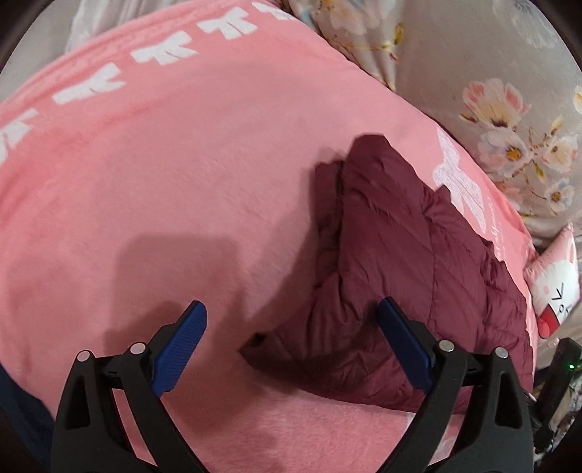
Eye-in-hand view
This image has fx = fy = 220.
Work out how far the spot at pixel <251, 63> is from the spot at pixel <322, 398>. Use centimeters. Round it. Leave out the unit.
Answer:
46
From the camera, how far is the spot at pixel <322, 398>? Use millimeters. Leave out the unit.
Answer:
136
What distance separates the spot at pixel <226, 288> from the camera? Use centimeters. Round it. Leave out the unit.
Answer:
15
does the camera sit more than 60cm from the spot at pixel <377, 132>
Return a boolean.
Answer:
False
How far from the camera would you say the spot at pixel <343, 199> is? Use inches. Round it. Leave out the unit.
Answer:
7
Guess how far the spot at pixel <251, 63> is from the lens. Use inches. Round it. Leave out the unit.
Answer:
12
